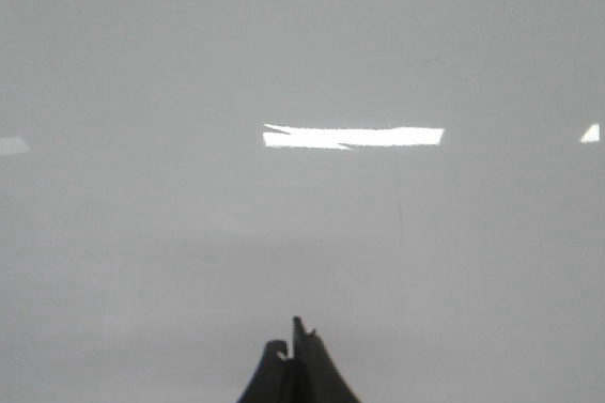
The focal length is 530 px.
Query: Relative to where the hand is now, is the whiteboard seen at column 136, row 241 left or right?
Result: left
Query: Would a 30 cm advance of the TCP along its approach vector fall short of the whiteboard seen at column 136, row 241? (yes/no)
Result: no
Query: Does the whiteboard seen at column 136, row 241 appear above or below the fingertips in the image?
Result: above
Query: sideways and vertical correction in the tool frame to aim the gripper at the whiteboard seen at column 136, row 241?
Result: 10.4 cm to the left, then 5.6 cm down
